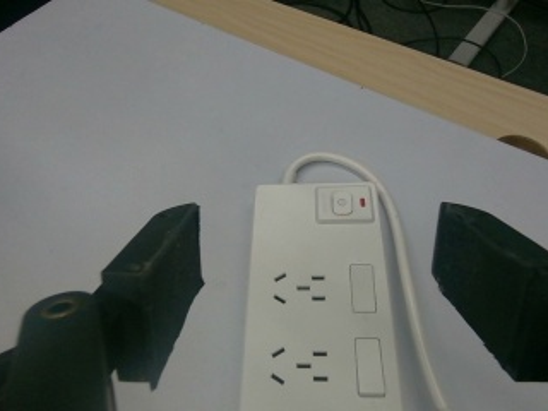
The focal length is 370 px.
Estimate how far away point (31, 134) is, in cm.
34.3
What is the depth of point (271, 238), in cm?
24.2
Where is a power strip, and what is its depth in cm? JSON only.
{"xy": [321, 358], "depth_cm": 20.2}
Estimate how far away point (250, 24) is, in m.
0.433
